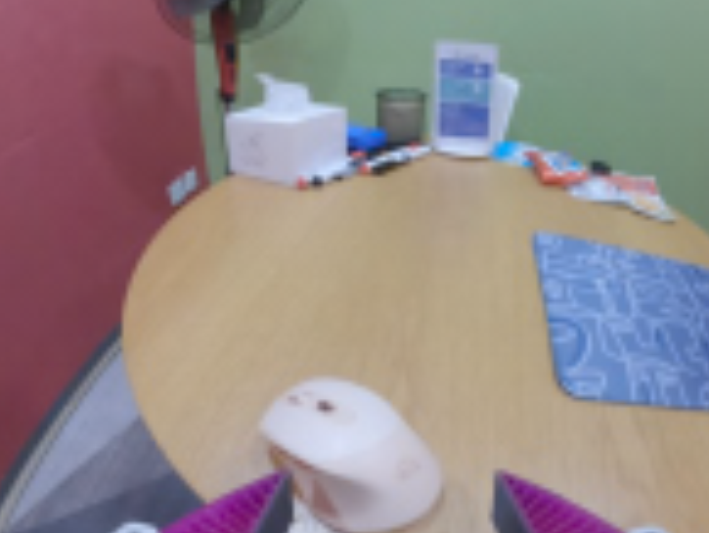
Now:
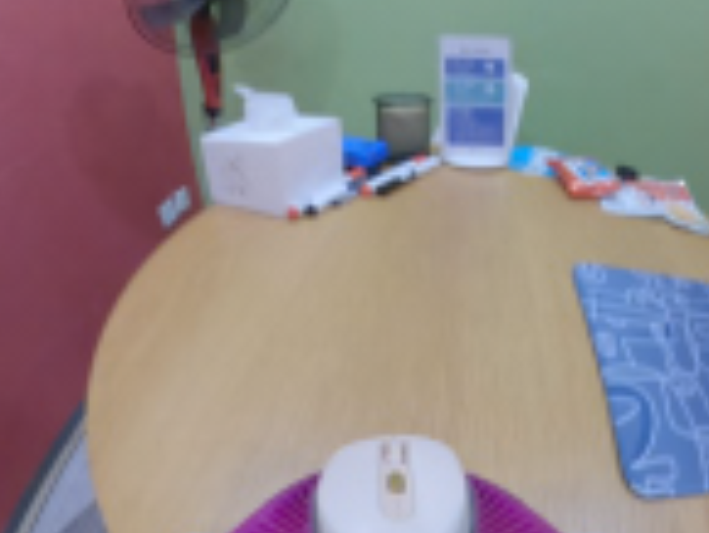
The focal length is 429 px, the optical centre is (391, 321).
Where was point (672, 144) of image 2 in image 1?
[659, 149]
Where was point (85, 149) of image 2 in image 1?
[104, 125]
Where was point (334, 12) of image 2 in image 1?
[346, 11]
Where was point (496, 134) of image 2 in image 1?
[482, 129]
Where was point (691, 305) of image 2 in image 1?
[637, 270]
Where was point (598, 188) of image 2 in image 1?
[569, 177]
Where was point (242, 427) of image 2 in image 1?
[256, 328]
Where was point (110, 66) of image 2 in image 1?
[131, 49]
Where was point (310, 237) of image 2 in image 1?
[315, 202]
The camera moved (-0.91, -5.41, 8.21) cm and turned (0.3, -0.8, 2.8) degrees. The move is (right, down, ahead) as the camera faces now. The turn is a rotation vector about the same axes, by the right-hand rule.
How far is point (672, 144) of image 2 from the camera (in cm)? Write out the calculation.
Match in image 1: (659, 149)
Lens distortion: too large to triangulate
Depth by eye ≈ 114.5 cm
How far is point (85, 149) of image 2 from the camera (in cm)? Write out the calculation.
Match in image 1: (104, 125)
Lens distortion: too large to triangulate
Depth by eye ≈ 93.6 cm
